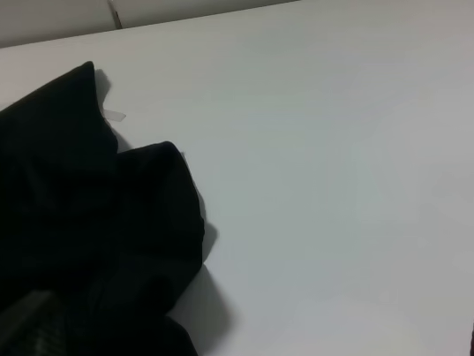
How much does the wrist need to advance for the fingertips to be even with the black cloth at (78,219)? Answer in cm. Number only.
32.0
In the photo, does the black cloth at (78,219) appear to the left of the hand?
Yes
